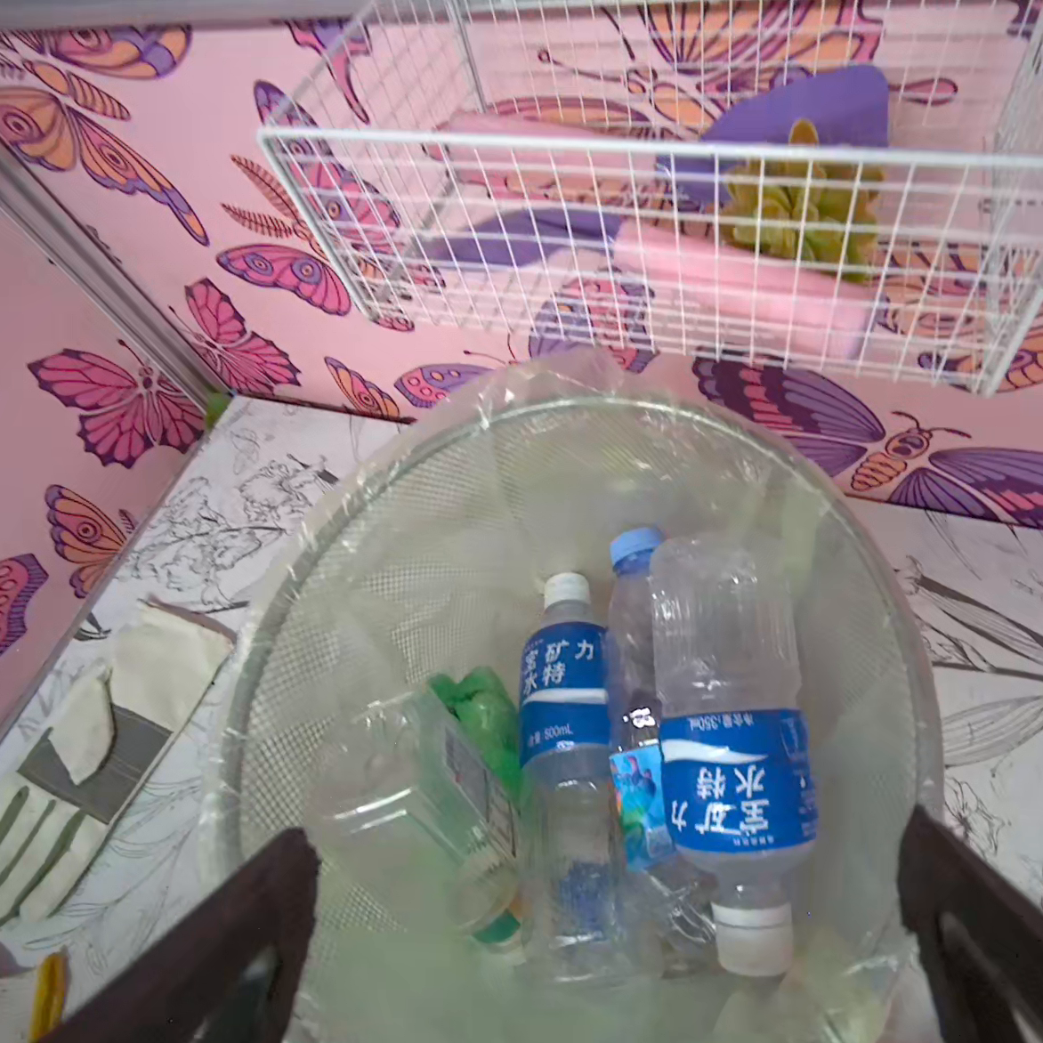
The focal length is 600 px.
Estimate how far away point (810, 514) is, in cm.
24.9
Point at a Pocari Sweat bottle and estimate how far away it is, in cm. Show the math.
Pixel: (737, 743)
Edge pixels: (664, 764), (808, 747)
Apparent size = √((808 - 664)² + (764 - 747)²) = 145 px
True size ≈ 5.8 cm
Depth = focal length × true size / apparent size = 600 × 5.8 / 145 = 24.0 cm
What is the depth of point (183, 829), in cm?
50.2
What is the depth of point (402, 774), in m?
0.239
